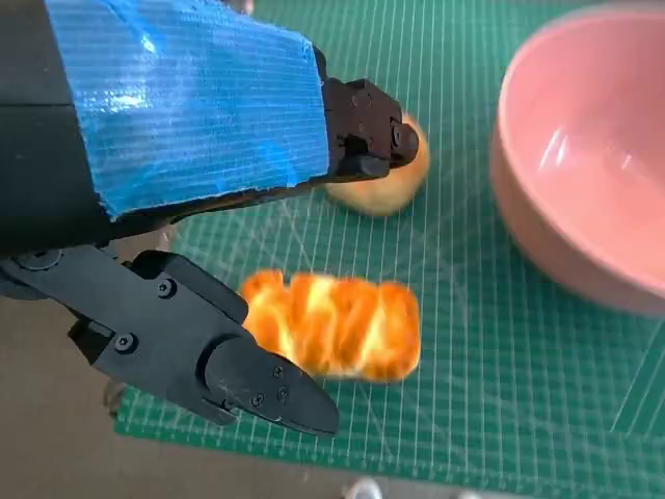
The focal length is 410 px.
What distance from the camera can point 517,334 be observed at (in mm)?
260

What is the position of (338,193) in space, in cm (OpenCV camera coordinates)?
(0.5, -4.2, 29.2)

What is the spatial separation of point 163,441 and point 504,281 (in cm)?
24.0

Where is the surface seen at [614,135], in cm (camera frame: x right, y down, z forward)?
(20.9, -8.6, 29.7)

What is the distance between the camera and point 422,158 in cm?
27.7

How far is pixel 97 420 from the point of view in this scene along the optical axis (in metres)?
0.250

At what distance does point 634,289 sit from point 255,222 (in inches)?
9.12

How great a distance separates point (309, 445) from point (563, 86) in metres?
0.287

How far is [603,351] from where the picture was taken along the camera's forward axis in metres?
0.254

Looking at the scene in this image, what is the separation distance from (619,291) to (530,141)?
0.435 ft

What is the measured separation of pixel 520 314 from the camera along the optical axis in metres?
0.266

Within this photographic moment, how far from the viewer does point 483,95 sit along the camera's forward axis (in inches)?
13.75

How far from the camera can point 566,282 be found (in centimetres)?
22.3

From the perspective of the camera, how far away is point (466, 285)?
0.906ft

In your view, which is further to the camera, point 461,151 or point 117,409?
point 461,151

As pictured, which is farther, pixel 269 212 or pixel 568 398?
pixel 269 212
